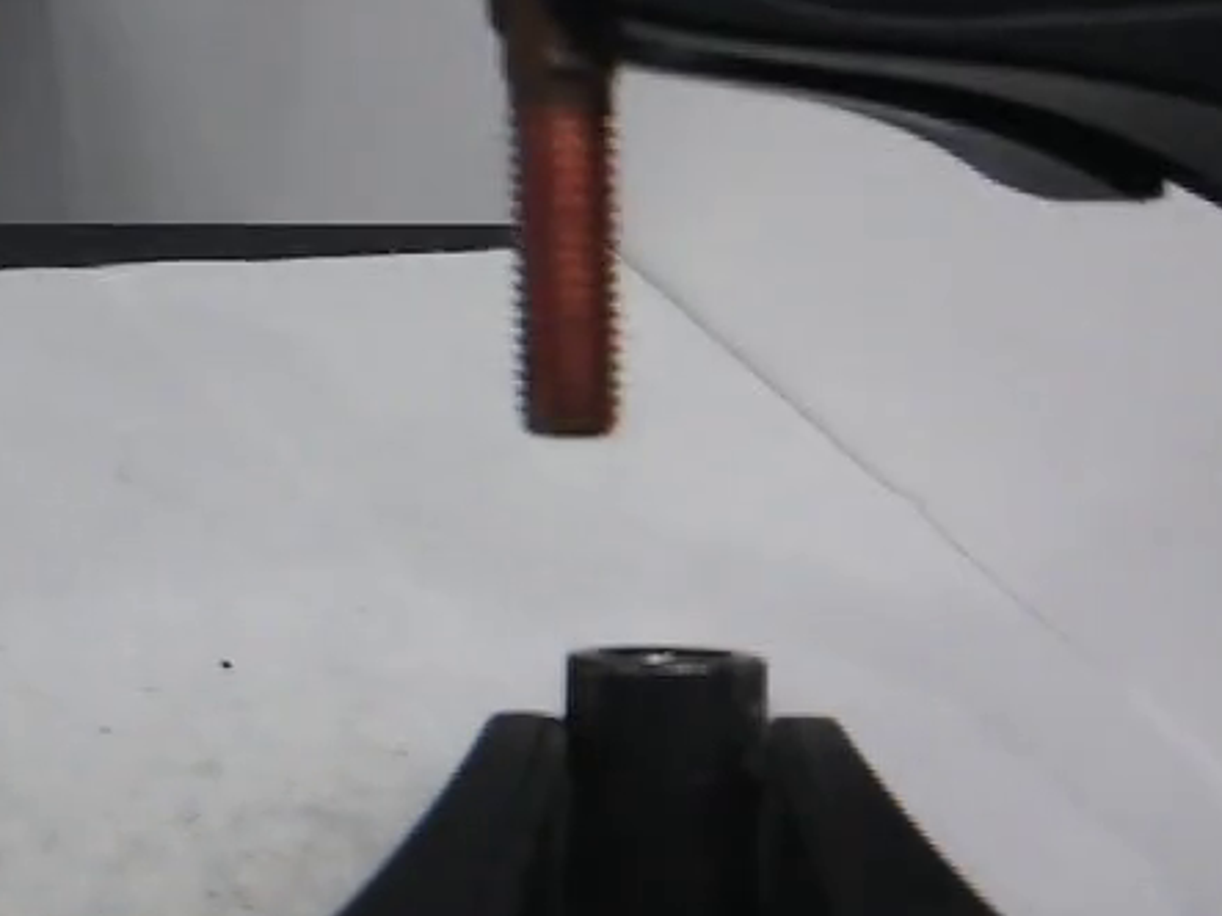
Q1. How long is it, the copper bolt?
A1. Roughly 29 millimeters

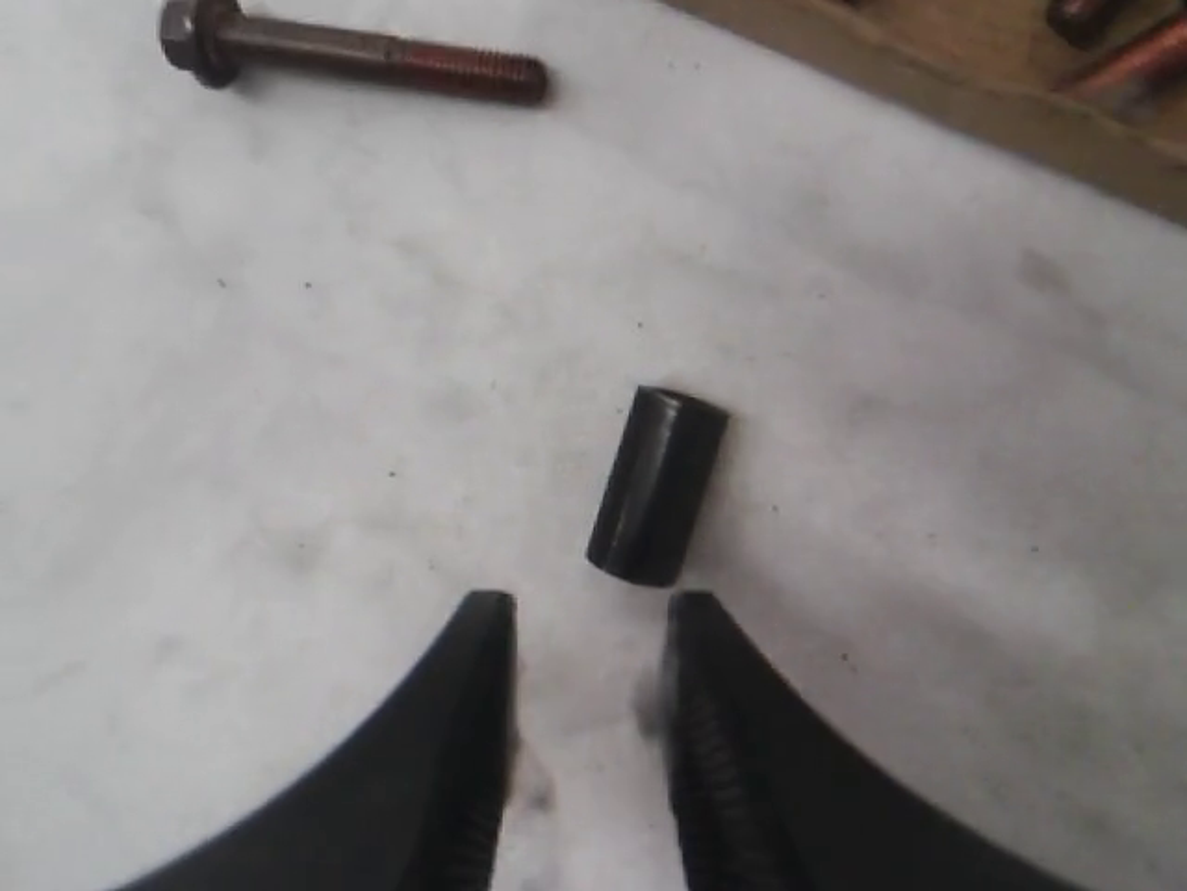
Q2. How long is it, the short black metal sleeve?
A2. Roughly 35 millimeters

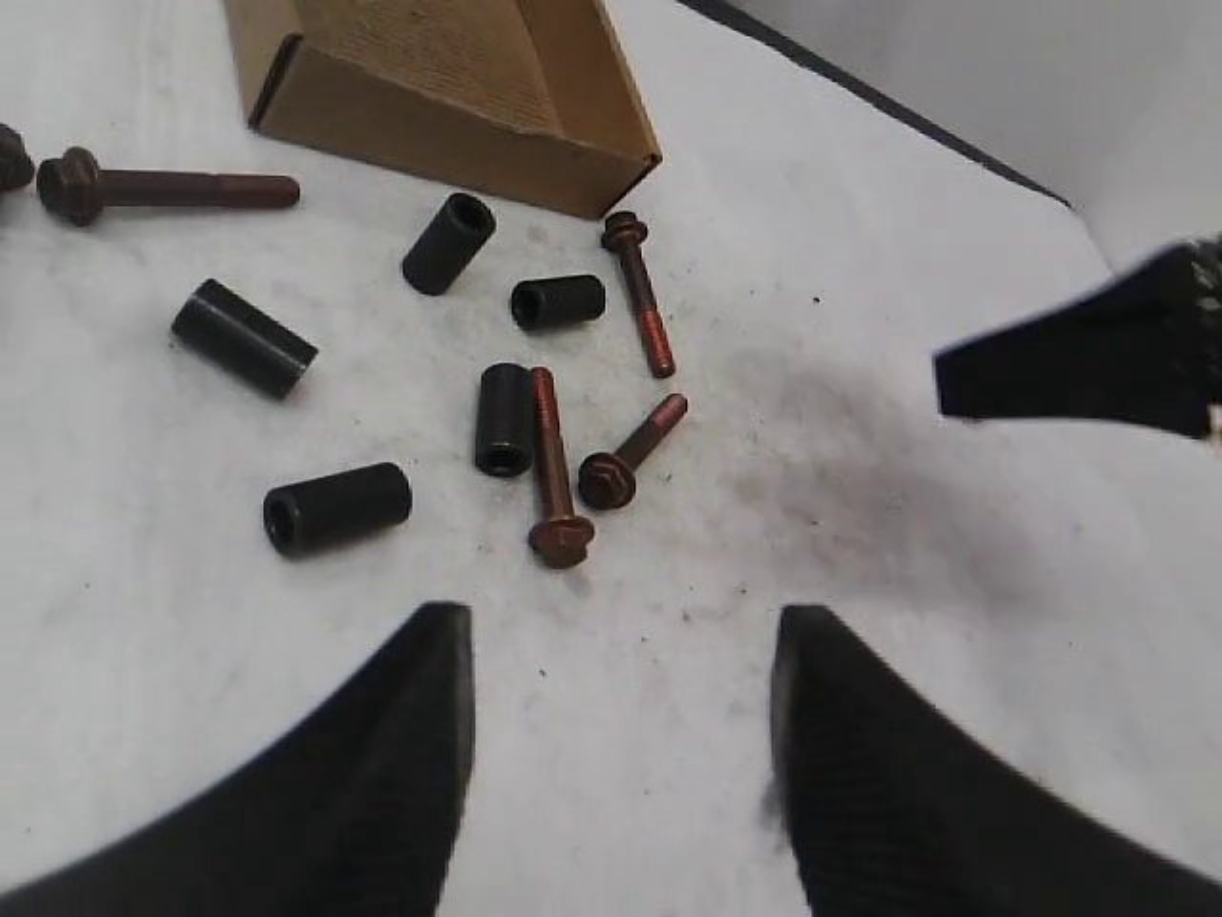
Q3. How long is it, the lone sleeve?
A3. Roughly 38 millimeters

